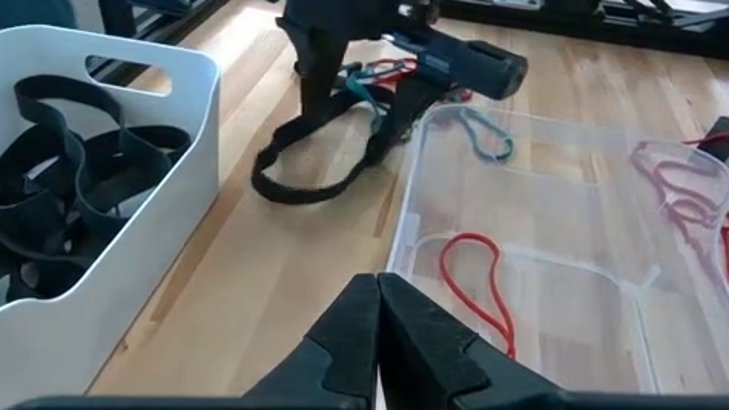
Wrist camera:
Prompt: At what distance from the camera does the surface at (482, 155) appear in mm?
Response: 361

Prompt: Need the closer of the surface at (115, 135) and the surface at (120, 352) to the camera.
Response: surface at (120, 352)

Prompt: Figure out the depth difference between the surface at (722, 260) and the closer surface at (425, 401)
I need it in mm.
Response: 233

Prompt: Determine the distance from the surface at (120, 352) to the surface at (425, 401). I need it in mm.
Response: 197

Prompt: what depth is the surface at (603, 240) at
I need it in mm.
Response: 306

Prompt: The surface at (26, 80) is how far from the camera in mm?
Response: 284

